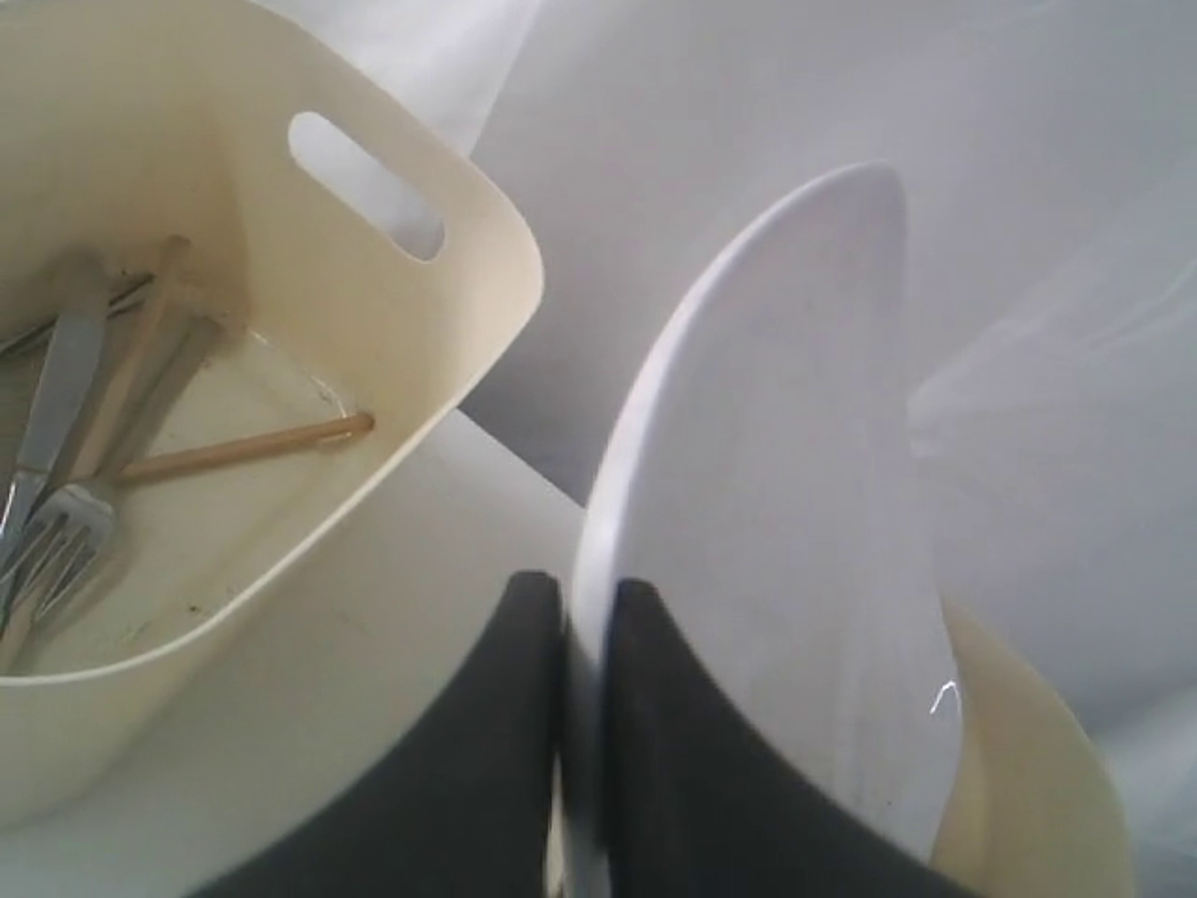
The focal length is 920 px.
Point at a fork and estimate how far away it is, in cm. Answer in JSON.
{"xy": [66, 534], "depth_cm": 34.7}
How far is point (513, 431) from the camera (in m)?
0.519
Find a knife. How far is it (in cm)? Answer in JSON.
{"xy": [55, 401], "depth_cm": 37.5}
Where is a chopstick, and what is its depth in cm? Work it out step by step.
Location: (245, 444)
Edges: (114, 479), (375, 422)
Size in the image = sqrt((375 - 114)**2 + (479 - 422)**2) = 267 px
Physical size ~ 11.1 cm
Depth = focal length * physical size / size in the image = 920 * 11.1 / 267 = 38.2 cm
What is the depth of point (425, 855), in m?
0.060
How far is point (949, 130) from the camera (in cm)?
35.7
